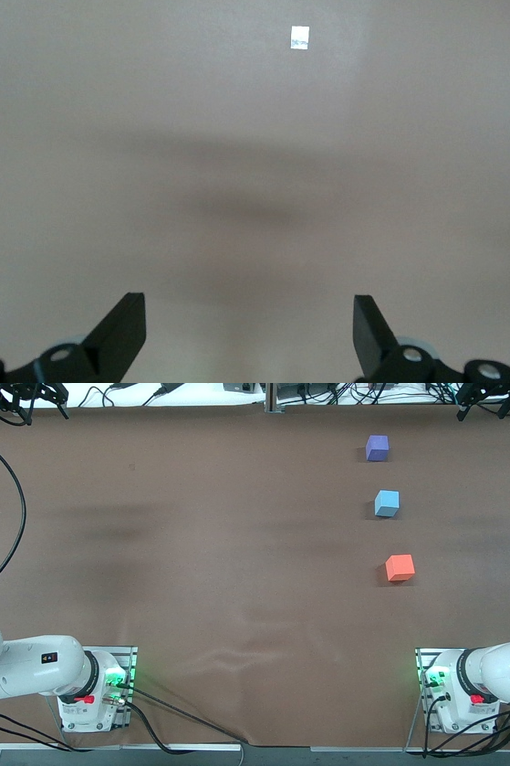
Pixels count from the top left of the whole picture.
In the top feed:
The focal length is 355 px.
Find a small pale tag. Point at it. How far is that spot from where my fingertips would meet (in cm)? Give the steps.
Where the fingertips would meet: at (250, 301), depth: about 16.4 cm
Small pale tag: at (299, 38), depth: about 49.3 cm
Ahead = object depth - fingertip depth = 49.3 - 16.4 = 32.9 cm
Right of the fingertips: about 4.8 cm
Down from the fingertips: about -24.3 cm
Total distance = sqrt(ahead^2 + right^2 + down^2) = sqrt(32.9^2 + 4.8^2 + (-24.3)^2) = 41.2 cm
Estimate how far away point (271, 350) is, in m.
0.624
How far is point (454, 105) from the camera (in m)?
0.525
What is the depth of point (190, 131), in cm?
52.1
